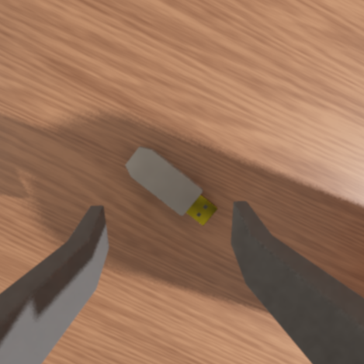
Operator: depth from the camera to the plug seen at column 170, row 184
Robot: It's 14.6 centimeters away.
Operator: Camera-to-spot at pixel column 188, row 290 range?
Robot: It's 16.4 centimeters away.
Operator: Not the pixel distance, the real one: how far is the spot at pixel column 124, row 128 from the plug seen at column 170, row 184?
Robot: Roughly 3.8 centimeters.
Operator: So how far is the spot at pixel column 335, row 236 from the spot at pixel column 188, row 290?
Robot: Estimated: 8.4 centimeters.
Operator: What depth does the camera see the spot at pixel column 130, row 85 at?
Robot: The depth is 14.6 centimeters.
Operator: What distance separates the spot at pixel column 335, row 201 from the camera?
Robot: 15.5 centimeters or so.
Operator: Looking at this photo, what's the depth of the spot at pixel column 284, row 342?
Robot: I'd estimate 16.9 centimeters.
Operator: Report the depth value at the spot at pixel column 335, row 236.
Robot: About 15.9 centimeters from the camera.
